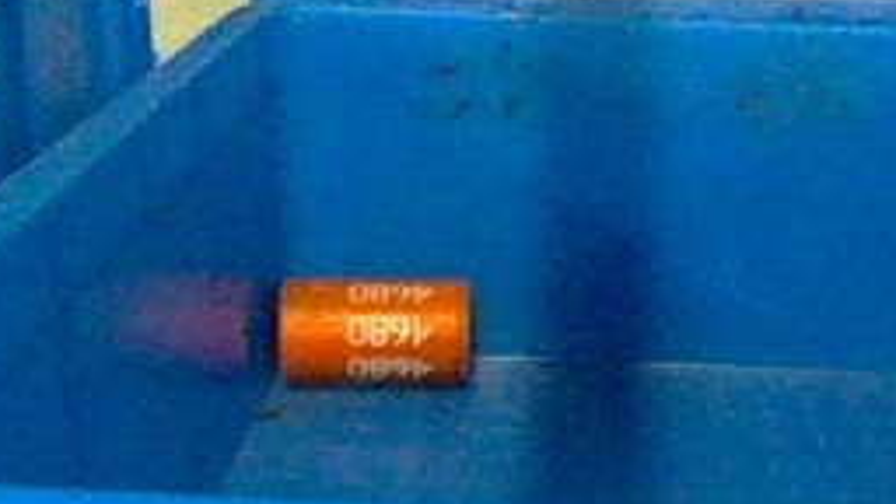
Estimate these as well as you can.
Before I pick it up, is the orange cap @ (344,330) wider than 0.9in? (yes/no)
Yes.
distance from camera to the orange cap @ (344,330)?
0.583m.
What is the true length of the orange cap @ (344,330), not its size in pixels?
0.078m.
